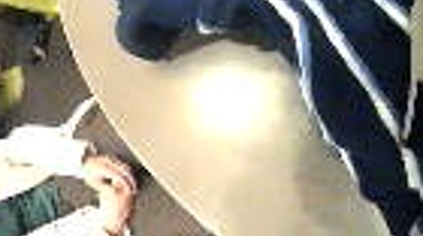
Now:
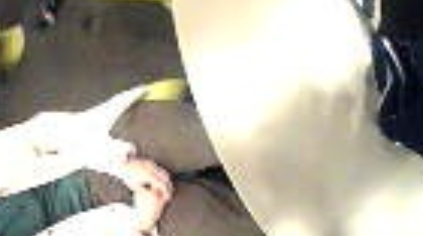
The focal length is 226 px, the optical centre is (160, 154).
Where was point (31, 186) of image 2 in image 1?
[5, 196]
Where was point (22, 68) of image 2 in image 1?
[24, 105]
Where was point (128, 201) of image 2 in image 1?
[95, 202]
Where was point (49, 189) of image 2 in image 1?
[24, 198]
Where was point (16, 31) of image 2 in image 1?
[13, 72]
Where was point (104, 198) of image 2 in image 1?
[74, 203]
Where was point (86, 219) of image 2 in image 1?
[59, 225]
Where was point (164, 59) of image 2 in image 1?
hidden
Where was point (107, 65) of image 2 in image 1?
hidden
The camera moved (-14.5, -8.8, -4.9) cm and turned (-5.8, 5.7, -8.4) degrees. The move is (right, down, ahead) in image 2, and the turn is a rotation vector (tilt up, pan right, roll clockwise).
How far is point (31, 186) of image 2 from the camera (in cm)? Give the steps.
In image 1: (5, 196)
Lens distortion: too large to triangulate
Depth ~ 55.8 cm
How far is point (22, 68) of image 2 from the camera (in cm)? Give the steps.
In image 1: (24, 105)
Lens distortion: too large to triangulate
Depth ~ 205.3 cm
